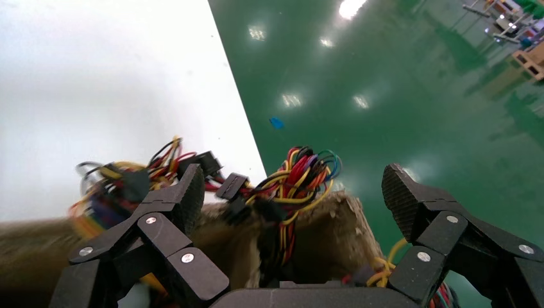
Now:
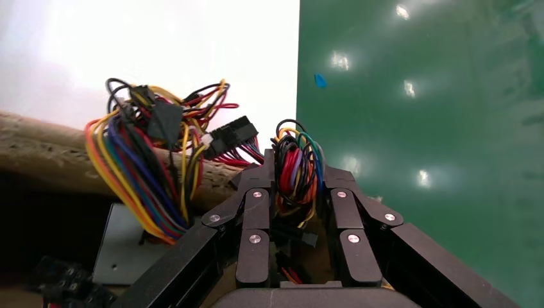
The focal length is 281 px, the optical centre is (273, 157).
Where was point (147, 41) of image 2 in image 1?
[107, 140]
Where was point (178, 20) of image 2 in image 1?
[130, 114]
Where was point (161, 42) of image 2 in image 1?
[121, 136]
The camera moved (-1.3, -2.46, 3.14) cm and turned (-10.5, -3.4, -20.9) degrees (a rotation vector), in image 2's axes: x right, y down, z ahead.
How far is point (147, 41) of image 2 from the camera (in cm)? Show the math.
Same point in image 1: (107, 140)
Lens distortion: small
Without the rotation = (107, 140) rotated by (10.5, 3.4, 20.9) degrees = (148, 33)
Parallax in y = 33 - 41 = -8 px, too small to triangulate
Depth: about 41.4 cm
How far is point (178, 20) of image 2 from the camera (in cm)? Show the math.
Same point in image 1: (130, 114)
Lens distortion: small
Without the rotation = (130, 114) rotated by (10.5, 3.4, 20.9) degrees = (177, 14)
Parallax in y = 14 - 20 = -6 px, too small to triangulate
Depth: about 44.7 cm
